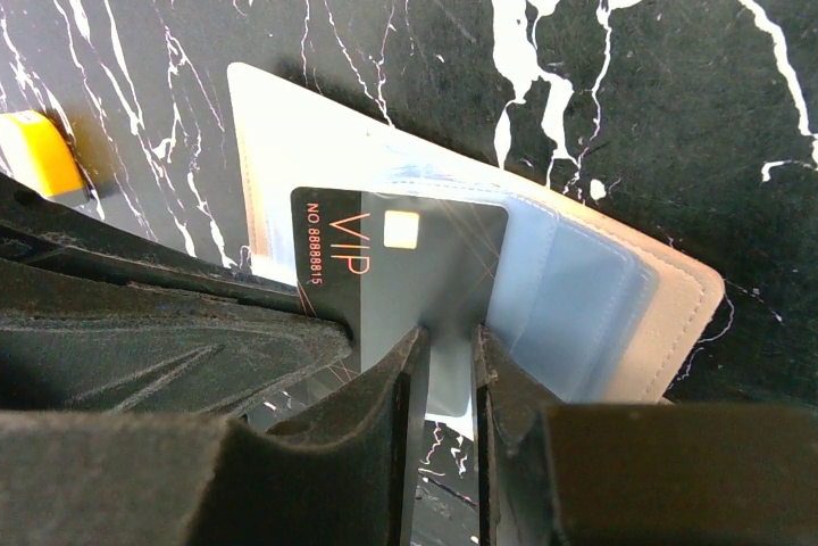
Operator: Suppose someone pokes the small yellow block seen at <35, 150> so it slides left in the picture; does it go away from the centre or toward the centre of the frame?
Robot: away from the centre
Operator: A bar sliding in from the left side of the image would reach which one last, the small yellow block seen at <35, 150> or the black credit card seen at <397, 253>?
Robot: the black credit card
